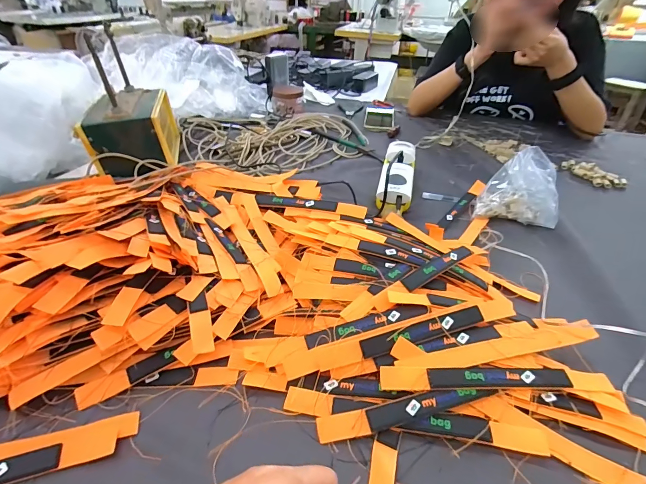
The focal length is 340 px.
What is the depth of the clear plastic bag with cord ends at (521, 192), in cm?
56.0
